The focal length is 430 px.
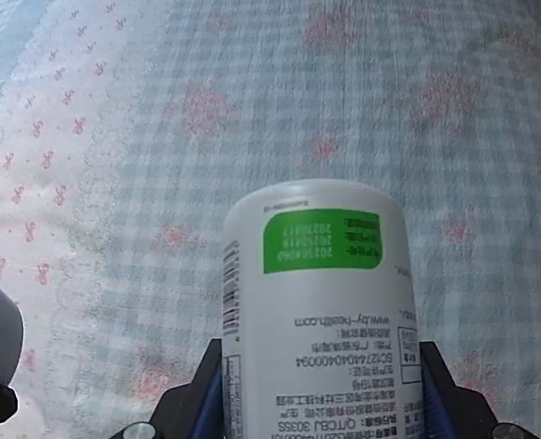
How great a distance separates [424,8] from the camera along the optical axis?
0.320 metres

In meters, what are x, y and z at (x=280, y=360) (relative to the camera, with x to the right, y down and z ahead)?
(0.002, 0.028, 0.083)

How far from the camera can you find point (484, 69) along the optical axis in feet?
0.936

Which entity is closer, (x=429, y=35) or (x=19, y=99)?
(x=429, y=35)

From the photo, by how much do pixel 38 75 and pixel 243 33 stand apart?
0.207 metres

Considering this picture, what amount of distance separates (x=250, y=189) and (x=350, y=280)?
0.189 m

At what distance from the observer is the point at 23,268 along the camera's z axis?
0.279 m

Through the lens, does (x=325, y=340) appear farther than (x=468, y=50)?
No

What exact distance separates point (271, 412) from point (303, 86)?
0.255 meters

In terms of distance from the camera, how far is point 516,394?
0.191 metres

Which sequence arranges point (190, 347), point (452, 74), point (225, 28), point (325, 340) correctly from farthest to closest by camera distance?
point (225, 28), point (452, 74), point (190, 347), point (325, 340)

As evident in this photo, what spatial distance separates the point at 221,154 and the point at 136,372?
5.89 inches

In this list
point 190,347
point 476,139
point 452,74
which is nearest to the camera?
point 190,347

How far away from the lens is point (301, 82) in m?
0.298

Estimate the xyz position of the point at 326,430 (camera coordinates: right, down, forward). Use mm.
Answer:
(10, 41, 75)

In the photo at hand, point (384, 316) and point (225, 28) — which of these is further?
point (225, 28)

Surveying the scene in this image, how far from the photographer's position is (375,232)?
9.2cm

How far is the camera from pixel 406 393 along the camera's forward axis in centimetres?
8.1

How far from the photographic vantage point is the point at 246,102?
0.975 ft

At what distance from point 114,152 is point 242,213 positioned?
0.771ft

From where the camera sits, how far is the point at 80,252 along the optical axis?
27.6cm

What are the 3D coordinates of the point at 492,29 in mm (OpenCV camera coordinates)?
(185, -168, 305)

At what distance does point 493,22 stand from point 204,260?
1.018 ft
